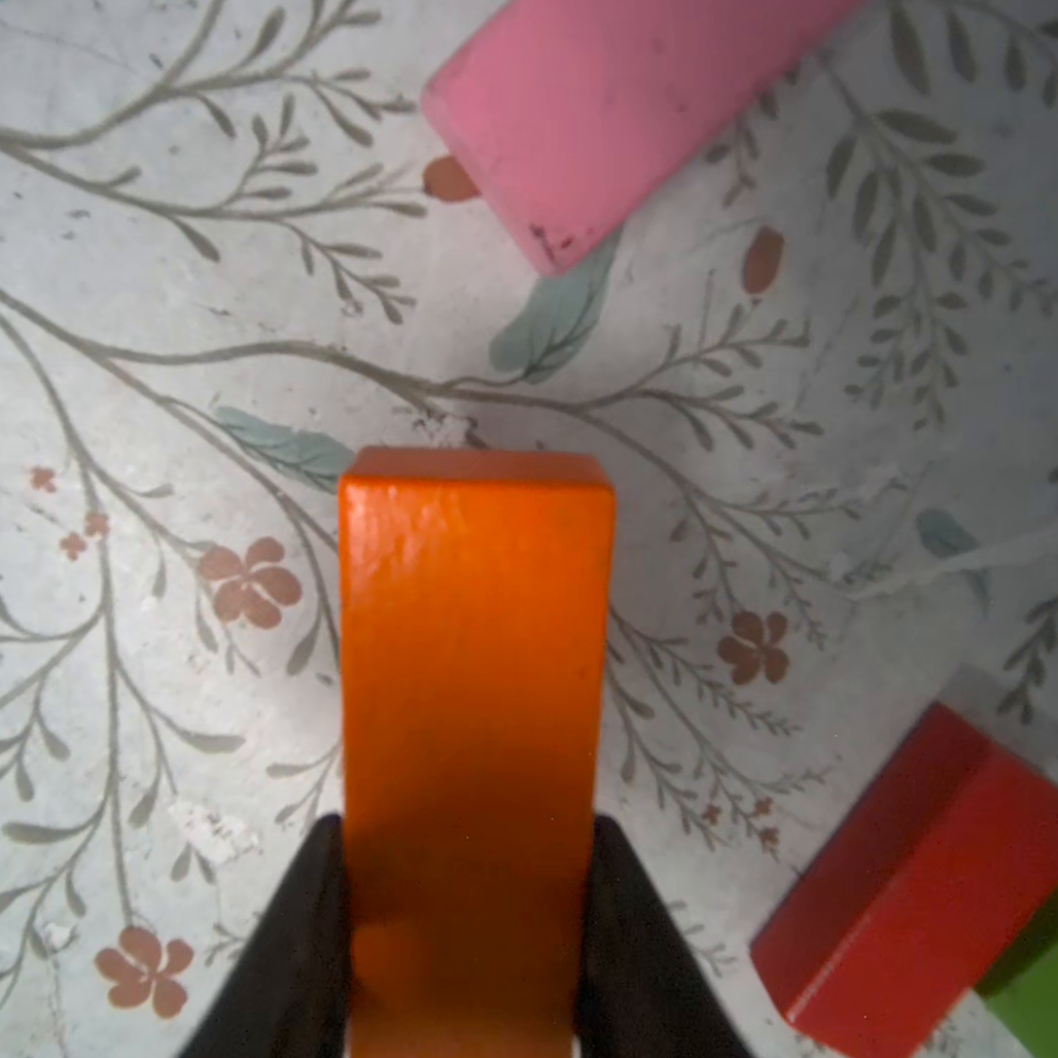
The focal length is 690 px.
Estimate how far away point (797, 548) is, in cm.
12.0
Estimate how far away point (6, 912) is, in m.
0.12
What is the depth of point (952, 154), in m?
0.11
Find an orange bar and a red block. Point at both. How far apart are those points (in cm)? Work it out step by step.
Orange bar: at (478, 536), depth ≈ 7.4 cm
Red block: at (965, 837), depth ≈ 12.0 cm
Offset in the image plane ≈ 10.0 cm
Depth offset = 12.0 − 7.4 = 4.6 cm
Total distance = √(offset in the image plane² + depth offset²) = √(10.0² + 4.6²) = 11.0 cm
